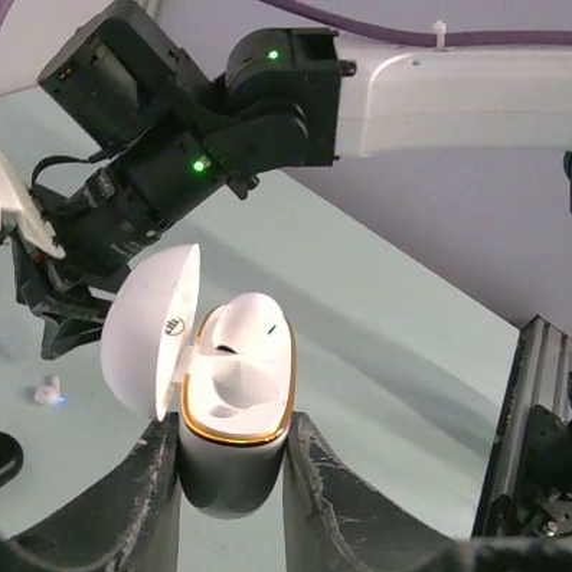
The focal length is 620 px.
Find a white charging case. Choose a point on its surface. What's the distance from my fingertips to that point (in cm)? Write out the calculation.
Where the fingertips would meet: pixel (238, 426), depth ≈ 14.9 cm
White charging case: pixel (216, 366), depth ≈ 12.7 cm
Forward = object depth - fingertip depth = 12.7 - 14.9 = -2.2 cm
Right of the fingertips ≈ -0.4 cm
Down from the fingertips ≈ -1.5 cm
Straight-line distance = √(forward² + right² + down²) = √((-2.2)² + (-0.4)² + (-1.5)²) = 2.7 cm
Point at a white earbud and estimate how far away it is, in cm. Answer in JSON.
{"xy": [48, 395], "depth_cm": 48.7}
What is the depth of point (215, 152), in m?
0.355
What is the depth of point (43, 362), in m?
0.512
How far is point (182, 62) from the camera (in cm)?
36.1
